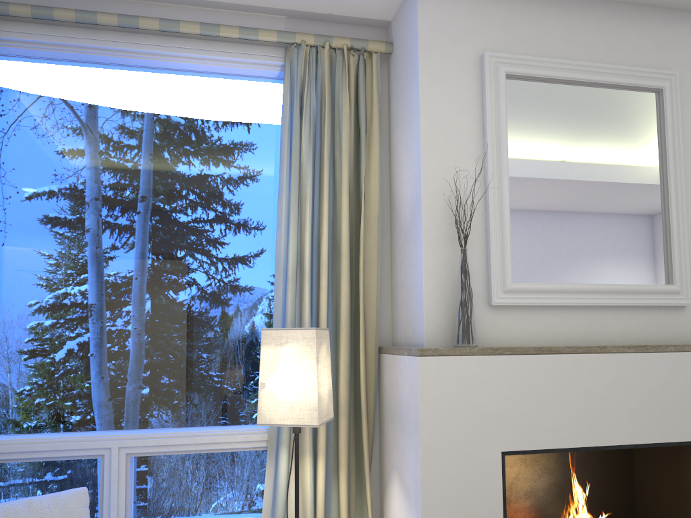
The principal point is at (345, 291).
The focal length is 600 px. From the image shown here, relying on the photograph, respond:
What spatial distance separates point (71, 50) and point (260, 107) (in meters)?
0.75

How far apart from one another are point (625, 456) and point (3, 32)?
10.0 ft

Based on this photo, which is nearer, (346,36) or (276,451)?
(276,451)

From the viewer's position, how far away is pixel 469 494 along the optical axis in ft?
6.51

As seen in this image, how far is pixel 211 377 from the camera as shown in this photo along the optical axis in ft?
7.81

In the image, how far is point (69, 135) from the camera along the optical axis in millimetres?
2334

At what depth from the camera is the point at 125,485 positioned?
2223 mm

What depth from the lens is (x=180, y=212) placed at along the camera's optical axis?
7.89 feet

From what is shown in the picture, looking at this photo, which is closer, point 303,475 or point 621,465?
point 303,475

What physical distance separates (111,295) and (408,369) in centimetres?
118

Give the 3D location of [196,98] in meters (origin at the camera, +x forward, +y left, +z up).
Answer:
(2.45, 0.61, 0.79)

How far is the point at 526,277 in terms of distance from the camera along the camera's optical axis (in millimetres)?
2194

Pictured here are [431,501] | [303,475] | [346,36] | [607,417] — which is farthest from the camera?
[346,36]

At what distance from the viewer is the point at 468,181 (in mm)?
2185

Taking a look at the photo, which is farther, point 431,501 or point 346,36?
point 346,36

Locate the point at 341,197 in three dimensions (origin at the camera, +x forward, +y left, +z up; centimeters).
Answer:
(237, 1, 37)

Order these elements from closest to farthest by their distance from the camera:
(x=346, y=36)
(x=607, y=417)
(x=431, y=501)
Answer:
(x=431, y=501), (x=607, y=417), (x=346, y=36)

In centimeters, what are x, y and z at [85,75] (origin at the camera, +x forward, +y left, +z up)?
(236, 103, 85)

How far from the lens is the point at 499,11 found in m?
2.27

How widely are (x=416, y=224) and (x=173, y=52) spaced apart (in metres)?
1.18

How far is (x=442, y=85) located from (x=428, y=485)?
141 cm

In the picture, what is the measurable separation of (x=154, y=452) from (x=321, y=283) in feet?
2.95

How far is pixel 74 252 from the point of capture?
2303 mm
